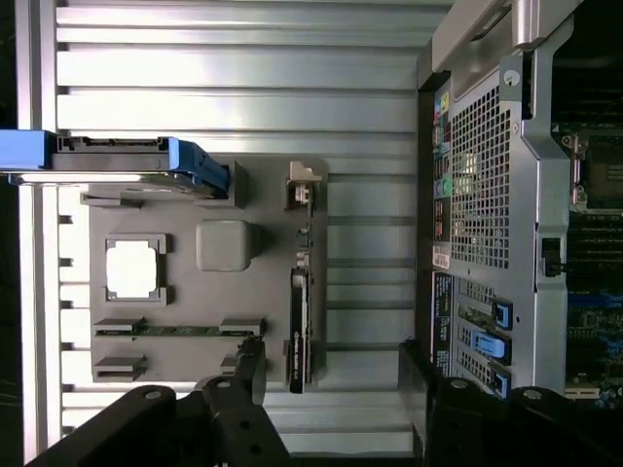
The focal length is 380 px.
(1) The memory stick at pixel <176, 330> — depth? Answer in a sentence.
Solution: The camera sees the memory stick at pixel <176, 330> at a depth of 13.3 inches.
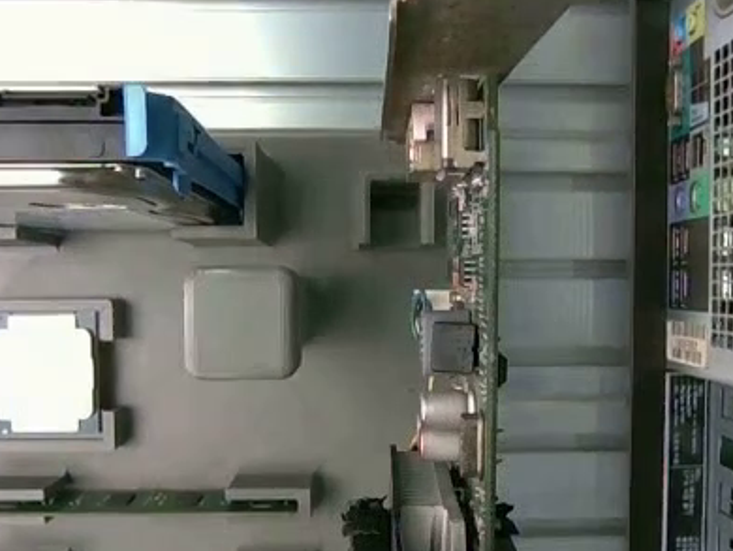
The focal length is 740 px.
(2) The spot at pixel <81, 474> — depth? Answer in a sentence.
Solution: The camera sees the spot at pixel <81, 474> at a depth of 12.8 inches.
